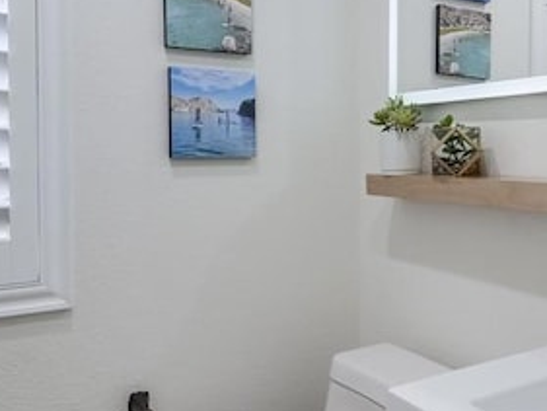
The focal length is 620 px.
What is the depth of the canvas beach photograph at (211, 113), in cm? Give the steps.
Edge pixels: (211, 67), (211, 160)
Physical size ≈ 23.0 cm
Size in the image = 160 − 67 = 93 px
Distance from the camera = focal length × physical size / size in the image = 620 × 23.0 / 93 = 153.3 cm
